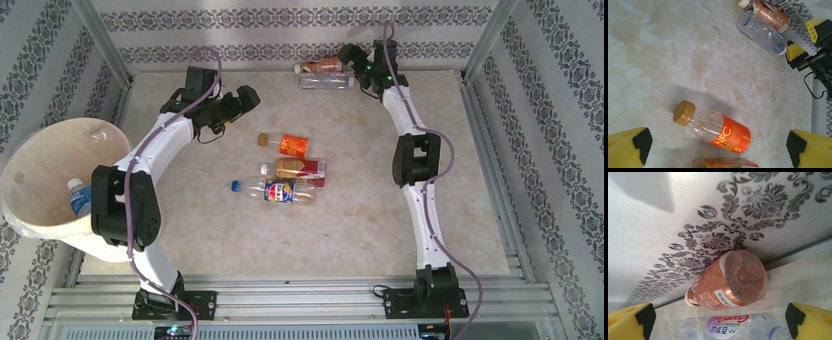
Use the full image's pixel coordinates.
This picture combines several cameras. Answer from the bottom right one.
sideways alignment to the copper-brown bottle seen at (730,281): right by 0.9 centimeters
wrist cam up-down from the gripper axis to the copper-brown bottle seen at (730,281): up by 0.2 centimeters
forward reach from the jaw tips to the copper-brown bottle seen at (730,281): 3.0 centimeters
